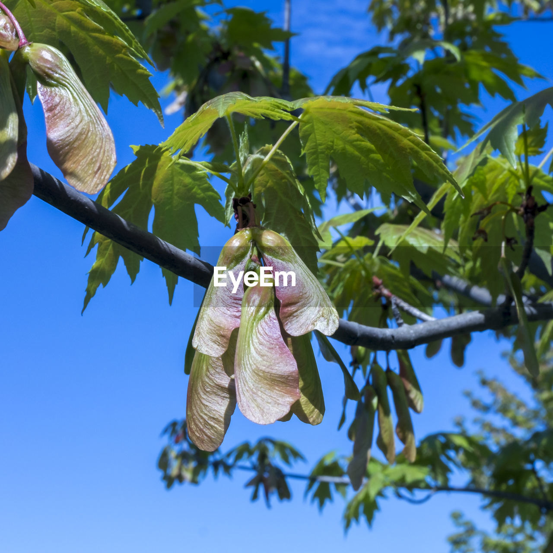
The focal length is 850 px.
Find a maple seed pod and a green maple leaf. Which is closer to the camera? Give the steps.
Maple seed pod: pixel (71, 121), depth ≈ 23.2 cm
Green maple leaf: pixel (365, 148), depth ≈ 30.8 cm
Depths: 23.2 < 30.8
Answer: maple seed pod
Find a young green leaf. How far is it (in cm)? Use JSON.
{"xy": [224, 110], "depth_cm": 26.1}
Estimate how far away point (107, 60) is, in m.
0.299
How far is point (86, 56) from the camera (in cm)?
29.9
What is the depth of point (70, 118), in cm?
23.2
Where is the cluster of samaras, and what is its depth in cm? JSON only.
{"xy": [258, 343], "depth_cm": 22.8}
